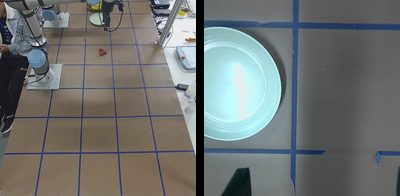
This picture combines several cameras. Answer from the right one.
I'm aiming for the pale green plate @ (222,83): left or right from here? left
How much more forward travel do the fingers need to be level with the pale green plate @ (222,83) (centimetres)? 29.1 centimetres
